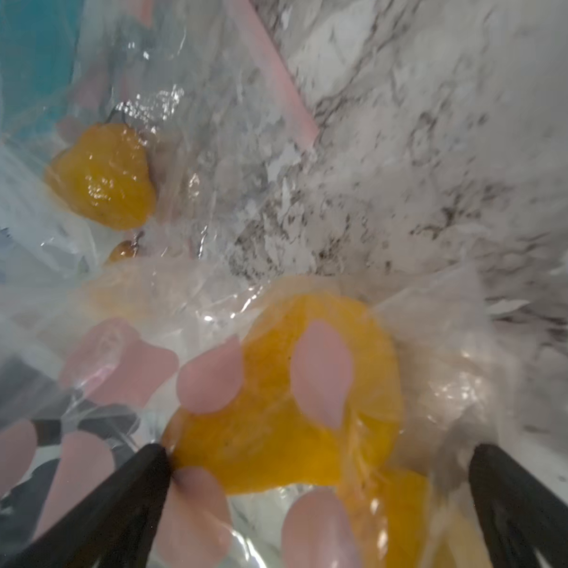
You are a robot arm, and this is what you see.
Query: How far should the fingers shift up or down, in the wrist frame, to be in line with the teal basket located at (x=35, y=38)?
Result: Up 5.9 in.
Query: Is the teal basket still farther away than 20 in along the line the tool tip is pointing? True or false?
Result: False.
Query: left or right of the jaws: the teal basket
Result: Left.
